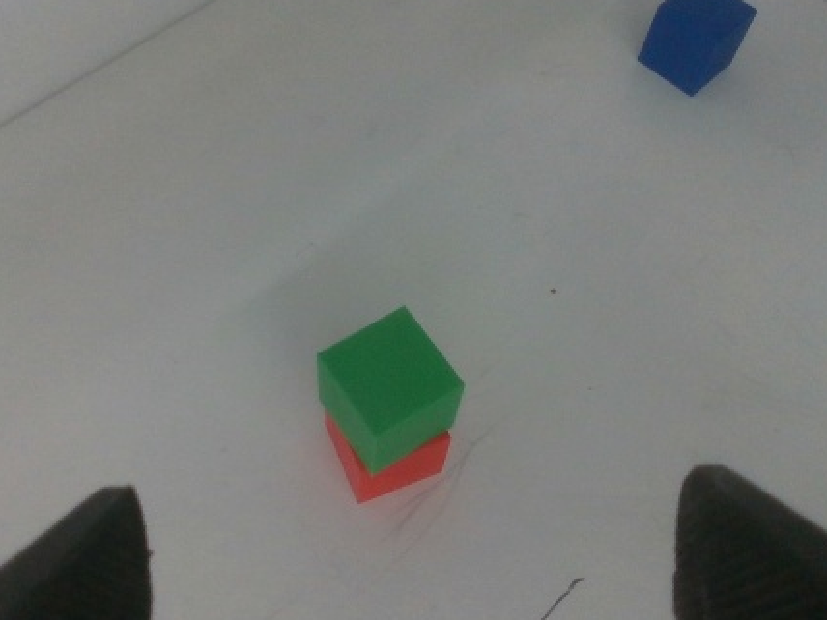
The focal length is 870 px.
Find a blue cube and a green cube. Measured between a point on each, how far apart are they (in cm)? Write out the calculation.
Blue cube: at (702, 22), depth ~ 62.3 cm
Green cube: at (387, 379), depth ~ 40.8 cm
Gap in the image plane ~ 32.7 cm
Depth gap = 62.3 - 40.8 = 21.5 cm
Distance = sqrt(gap in the image plane**2 + depth gap**2) = sqrt(32.7**2 + 21.5**2) = 39.1 cm
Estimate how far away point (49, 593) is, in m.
0.090
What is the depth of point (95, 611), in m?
0.101
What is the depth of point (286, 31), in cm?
68.7
